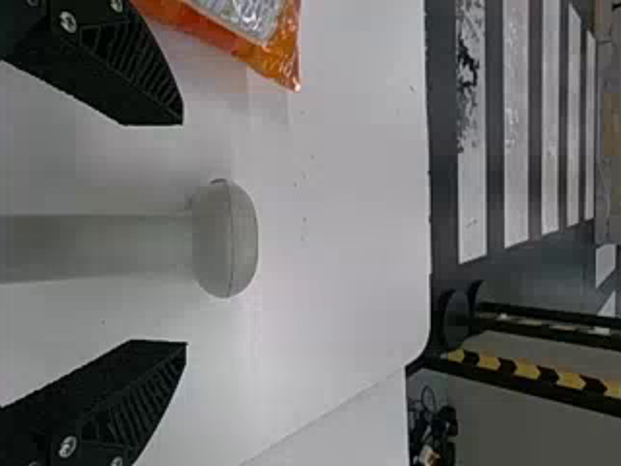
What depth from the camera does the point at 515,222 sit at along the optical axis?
2.998 meters

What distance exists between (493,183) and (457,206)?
22.03 inches

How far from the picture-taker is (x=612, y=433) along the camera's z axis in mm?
1738

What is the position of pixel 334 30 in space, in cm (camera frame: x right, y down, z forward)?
(2.2, -18.5, 38.2)

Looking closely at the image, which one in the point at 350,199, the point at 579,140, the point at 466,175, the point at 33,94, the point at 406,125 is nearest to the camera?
the point at 33,94

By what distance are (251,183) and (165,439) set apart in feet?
0.596

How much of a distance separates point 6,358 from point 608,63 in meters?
7.053

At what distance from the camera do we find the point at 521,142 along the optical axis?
303.7 cm

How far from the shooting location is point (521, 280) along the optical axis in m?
3.143

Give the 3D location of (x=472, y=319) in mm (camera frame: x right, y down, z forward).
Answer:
(849, 453, 2155)

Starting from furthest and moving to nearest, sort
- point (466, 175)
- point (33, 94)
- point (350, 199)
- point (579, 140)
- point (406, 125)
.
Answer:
point (579, 140) → point (466, 175) → point (406, 125) → point (350, 199) → point (33, 94)

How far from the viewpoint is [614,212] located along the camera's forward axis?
227.78 inches

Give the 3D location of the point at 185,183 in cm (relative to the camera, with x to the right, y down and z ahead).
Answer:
(-8.1, -3.2, 28.0)

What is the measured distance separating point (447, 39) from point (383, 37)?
1.981 metres

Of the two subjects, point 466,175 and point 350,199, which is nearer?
point 350,199

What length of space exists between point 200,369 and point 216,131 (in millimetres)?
164

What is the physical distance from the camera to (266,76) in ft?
0.984

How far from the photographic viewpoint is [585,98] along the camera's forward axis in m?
4.617

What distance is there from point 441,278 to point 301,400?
6.350 feet

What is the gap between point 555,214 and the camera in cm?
382.2

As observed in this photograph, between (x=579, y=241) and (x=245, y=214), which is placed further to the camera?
(x=579, y=241)

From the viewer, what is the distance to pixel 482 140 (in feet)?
8.238

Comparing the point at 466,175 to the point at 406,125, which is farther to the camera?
the point at 466,175
